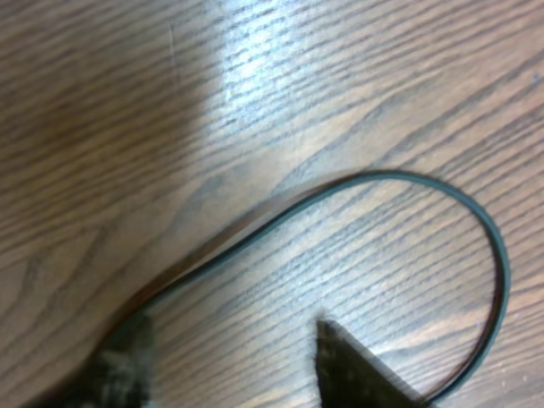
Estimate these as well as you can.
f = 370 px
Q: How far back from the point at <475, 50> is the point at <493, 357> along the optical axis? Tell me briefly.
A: by 2.4 in
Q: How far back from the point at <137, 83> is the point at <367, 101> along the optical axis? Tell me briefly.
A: by 0.8 in
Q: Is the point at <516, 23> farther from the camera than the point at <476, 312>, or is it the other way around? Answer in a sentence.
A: That would be the point at <476, 312>.
